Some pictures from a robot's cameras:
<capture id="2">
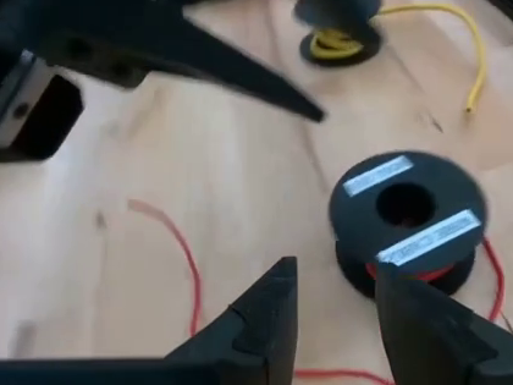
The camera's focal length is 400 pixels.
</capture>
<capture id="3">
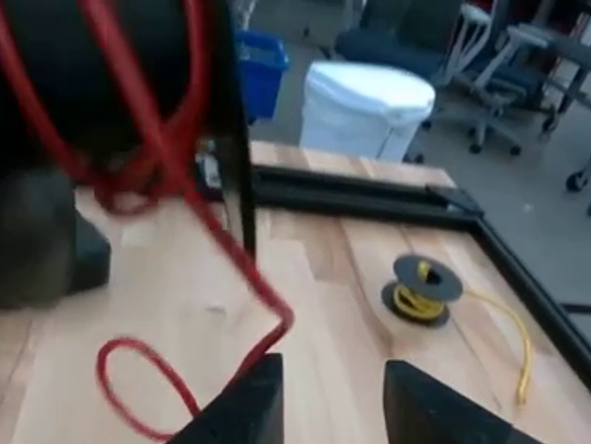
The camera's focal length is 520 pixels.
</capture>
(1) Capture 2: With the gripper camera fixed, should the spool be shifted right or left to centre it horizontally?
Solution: Left.
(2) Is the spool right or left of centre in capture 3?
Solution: Right.
